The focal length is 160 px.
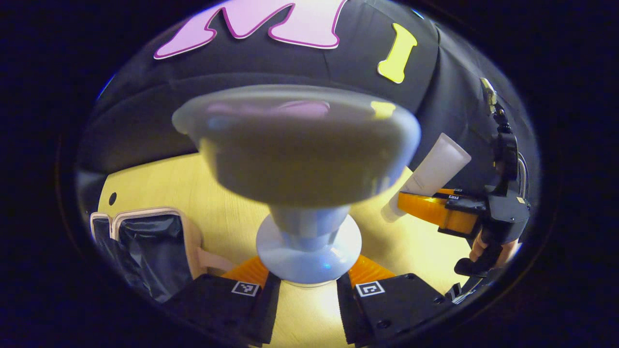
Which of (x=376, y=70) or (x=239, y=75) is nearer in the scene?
(x=239, y=75)

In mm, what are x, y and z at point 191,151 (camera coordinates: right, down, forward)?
(-337, -81, 331)

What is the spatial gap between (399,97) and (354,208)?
0.476 m

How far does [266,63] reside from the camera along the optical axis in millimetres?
212

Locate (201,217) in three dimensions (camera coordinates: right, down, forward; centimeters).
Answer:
(-21.0, 8.5, 23.0)

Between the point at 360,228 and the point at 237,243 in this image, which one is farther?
the point at 360,228

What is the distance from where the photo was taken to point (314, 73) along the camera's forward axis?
274 mm

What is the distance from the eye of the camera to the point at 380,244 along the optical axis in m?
0.264

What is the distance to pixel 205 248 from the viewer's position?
0.190m

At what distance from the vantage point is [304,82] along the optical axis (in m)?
0.292

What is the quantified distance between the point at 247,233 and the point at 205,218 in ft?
0.295

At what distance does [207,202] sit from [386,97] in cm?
60.0

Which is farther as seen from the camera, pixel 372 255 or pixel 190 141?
pixel 190 141

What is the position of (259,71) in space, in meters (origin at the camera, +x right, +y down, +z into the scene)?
(-0.105, -0.234, 0.226)

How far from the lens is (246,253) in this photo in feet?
0.687

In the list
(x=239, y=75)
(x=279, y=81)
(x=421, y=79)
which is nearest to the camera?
(x=239, y=75)

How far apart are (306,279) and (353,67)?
437 millimetres

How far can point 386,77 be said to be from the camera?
33.5 cm

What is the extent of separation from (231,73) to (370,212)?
1.439ft

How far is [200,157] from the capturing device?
1.120ft

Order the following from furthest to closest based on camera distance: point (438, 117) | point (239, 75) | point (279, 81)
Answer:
point (438, 117) → point (279, 81) → point (239, 75)

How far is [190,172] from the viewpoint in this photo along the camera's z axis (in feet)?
0.973

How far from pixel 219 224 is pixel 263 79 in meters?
0.327
